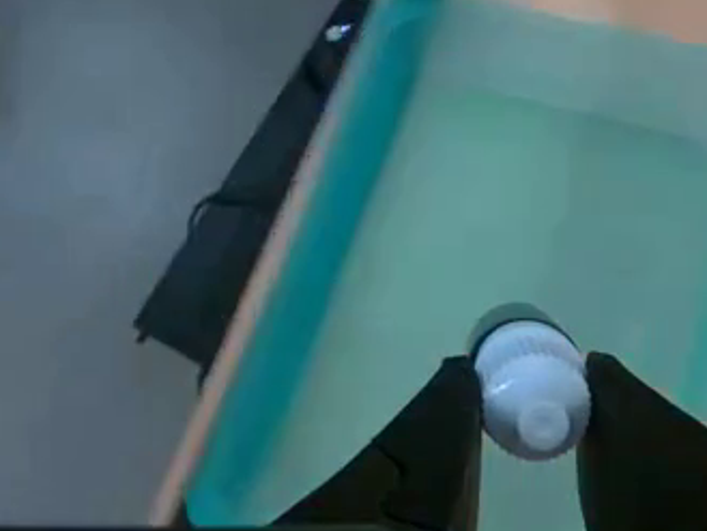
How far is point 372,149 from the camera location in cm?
33.5

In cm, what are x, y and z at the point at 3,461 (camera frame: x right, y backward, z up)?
(-58.9, -129.6, -33.5)

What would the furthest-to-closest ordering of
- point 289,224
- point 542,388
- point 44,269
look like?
point 44,269
point 289,224
point 542,388

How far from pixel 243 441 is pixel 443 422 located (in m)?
0.226

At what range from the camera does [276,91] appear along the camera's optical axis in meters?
1.381

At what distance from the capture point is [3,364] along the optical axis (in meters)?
1.348

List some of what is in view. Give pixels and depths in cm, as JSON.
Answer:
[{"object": "tiny bottle", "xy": [525, 388], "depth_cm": 8.7}]

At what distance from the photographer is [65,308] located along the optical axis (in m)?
1.352

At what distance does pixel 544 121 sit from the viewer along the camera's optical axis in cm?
34.8

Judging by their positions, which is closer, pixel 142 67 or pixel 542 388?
pixel 542 388

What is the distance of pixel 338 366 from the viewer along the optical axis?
0.338 metres

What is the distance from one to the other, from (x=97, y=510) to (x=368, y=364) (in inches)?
41.49

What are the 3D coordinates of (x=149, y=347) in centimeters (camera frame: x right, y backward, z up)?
(-34.9, -129.0, -14.3)

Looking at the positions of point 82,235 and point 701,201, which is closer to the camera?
point 701,201

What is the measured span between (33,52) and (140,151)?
0.350 m

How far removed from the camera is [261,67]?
1403mm

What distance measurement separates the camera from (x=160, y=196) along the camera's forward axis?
137.3cm

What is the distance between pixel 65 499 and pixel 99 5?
0.973 m
